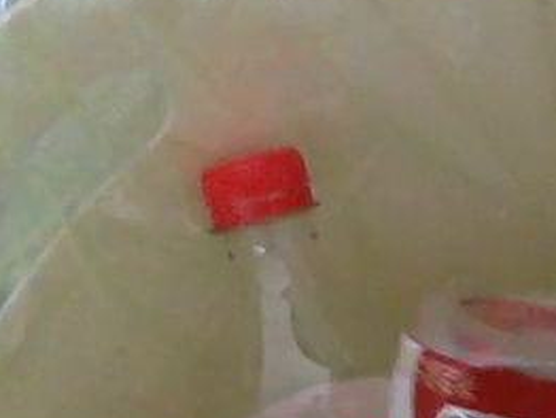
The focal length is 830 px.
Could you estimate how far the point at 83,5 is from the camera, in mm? approx. 202 millimeters
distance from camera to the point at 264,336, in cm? approx. 24.8 centimeters
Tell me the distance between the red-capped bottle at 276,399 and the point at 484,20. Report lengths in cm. approx. 11.9 centimeters
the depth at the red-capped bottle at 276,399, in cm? approx. 23.8 centimeters
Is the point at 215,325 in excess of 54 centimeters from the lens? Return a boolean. false
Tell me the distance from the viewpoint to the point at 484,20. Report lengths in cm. approx. 21.2 centimeters
